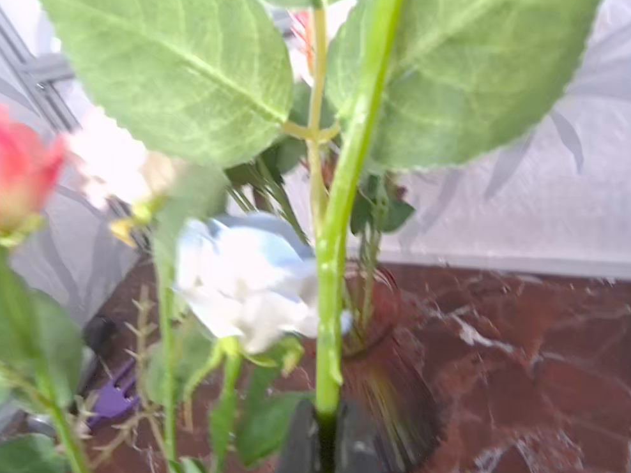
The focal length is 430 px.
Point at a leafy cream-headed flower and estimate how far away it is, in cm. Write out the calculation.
Pixel: (129, 173)
Edges: (67, 137), (156, 196)
Span in pixels = √((156 - 67)² + (196 - 137)²) = 107 px
Actual span ≈ 5.6 cm
Distance from the camera = focal length × actual span / span in pixels = 430 × 5.6 / 107 = 22.5 cm
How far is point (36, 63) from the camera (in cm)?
73.7
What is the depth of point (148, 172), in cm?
20.8
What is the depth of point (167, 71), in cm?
8.4
